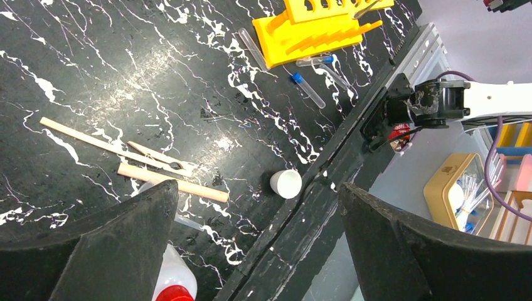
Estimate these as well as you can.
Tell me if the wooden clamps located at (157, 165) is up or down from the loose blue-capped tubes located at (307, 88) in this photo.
down

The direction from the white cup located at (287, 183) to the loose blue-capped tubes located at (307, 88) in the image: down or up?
up

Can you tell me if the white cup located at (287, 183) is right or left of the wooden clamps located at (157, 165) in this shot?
right

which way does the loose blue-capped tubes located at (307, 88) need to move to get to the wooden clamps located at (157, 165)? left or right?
left

